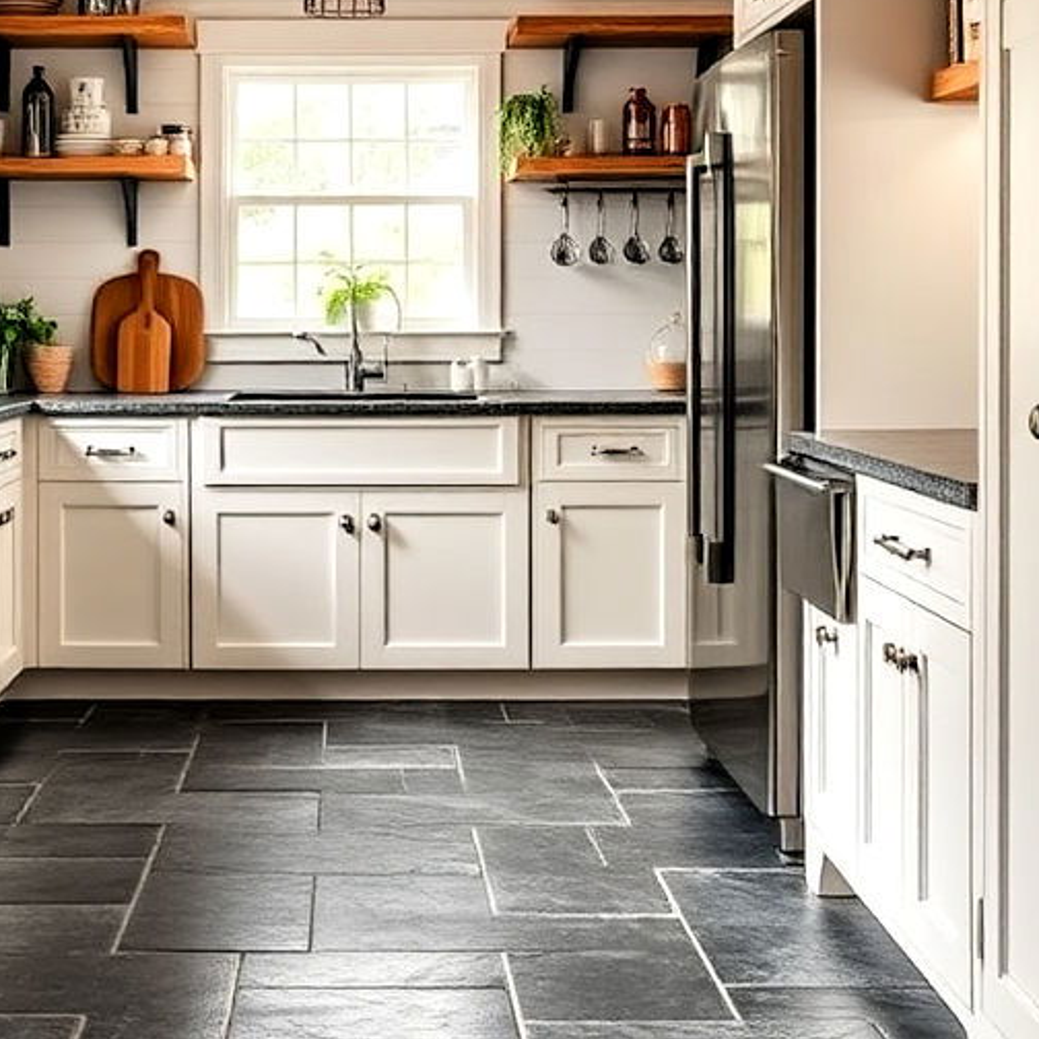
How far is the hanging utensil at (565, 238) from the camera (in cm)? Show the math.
Opposite edges: (564, 191), (564, 268)
Real size ≈ 25.0 cm
Size in the image = 268 - 191 = 77 px
Focal length ≈ 1930 px
Distance from the camera = focal length × real size / size in the image = 1930 × 25.0 / 77 = 626.6 cm
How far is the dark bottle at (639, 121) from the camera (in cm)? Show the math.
Opposite edges: (639, 88), (639, 155)
Real size ≈ 21.1 cm
Size in the image = 155 - 88 = 67 px
Distance from the camera = focal length × real size / size in the image = 1930 × 21.1 / 67 = 607.8 cm
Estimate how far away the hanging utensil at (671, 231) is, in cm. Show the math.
Opposite edges: (670, 191), (670, 266)
Real size ≈ 24.4 cm
Size in the image = 266 - 191 = 75 px
Distance from the camera = focal length × real size / size in the image = 1930 × 24.4 / 75 = 627.9 cm
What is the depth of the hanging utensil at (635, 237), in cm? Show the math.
Opposite edges: (632, 192), (647, 265)
Real size ≈ 23.7 cm
Size in the image = √((647 - 632)² + (265 - 192)²) = 75 px
Distance from the camera = focal length × real size / size in the image = 1930 × 23.7 / 75 = 609.9 cm
